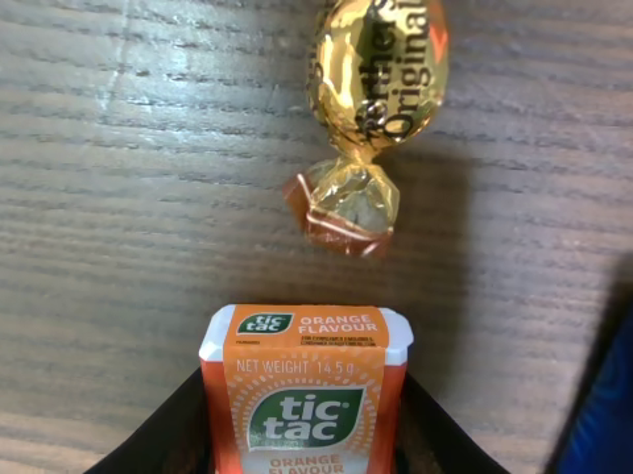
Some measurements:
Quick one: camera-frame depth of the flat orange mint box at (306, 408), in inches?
2.9 inches

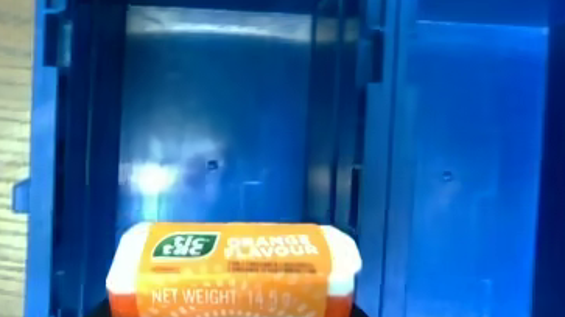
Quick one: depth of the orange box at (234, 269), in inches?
3.1 inches

